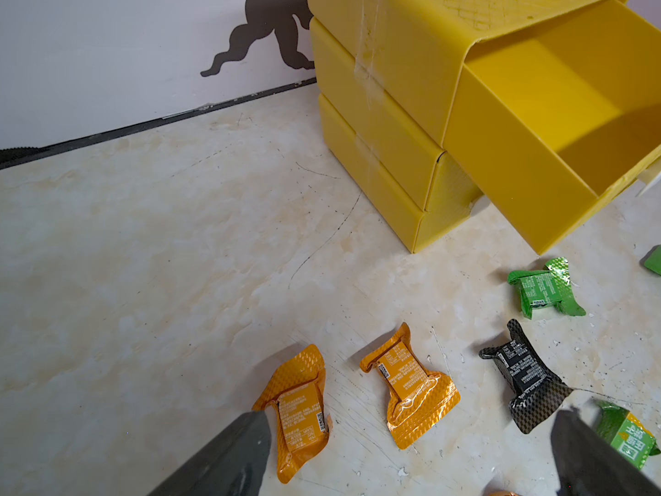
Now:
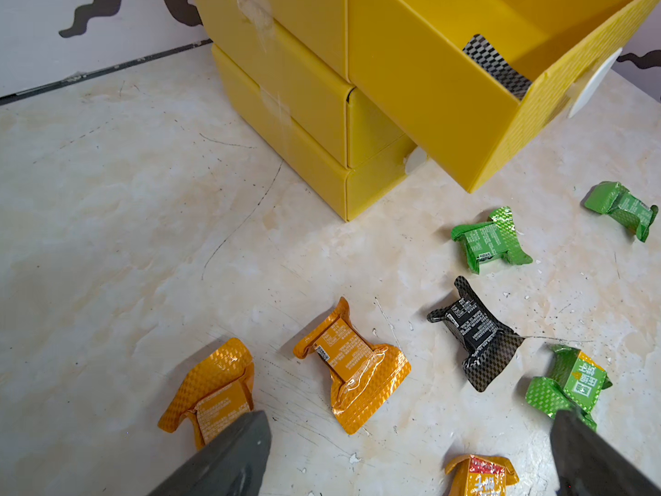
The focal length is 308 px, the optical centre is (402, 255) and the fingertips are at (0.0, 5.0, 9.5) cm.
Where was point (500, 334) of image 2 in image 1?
[548, 381]
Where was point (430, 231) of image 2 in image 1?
[487, 272]
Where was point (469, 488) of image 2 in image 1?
out of view
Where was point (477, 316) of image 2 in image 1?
[526, 360]
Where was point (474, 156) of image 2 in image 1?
[549, 230]
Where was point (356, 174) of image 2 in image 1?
[429, 216]
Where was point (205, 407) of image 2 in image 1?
[285, 400]
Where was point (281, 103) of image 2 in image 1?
[372, 150]
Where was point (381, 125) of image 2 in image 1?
[458, 177]
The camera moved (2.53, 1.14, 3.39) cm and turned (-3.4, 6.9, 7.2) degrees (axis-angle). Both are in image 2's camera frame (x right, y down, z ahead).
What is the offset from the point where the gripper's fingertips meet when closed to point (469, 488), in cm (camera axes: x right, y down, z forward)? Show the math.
Same point in image 1: out of view, so can't triangulate
Estimated depth ≈ 22.1 cm
Right of the camera ≈ 4.8 cm
Down from the camera ≈ 15.7 cm
From the fingertips = (right, down, depth) - fingertips = (4.8, 15.7, 22.1) - (0.0, 5.0, 9.5) = (4.8, 10.7, 12.6) cm
Would closing now pinch that exact spot? no
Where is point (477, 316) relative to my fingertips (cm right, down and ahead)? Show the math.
Same point in image 1: (526, 360)
Lens distortion: small
Corrected for the turn = (526, 360) rotated by (3.4, -6.9, -7.2) degrees = (493, 323)
Disparity in x = 493 - 477 = 16 px
Pixels from centre = 493 - 402 = 91 px
Depth = (focal length * move right - pixels from centre * move ahead) / disparity = (308 * 2.53 - 91 * 3.39) / 16 = (779.24 - 308.49) / 16 = 470.75 / 16 = 29.4 cm
Right of the camera ≈ 7.1 cm
Down from the camera ≈ 5.5 cm
From the fingertips = (right, down, depth) - fingertips = (7.1, 5.5, 29.4) - (0.0, 5.0, 9.5) = (7.1, 0.5, 19.9) cm
Would closing now pinch that exact spot? no
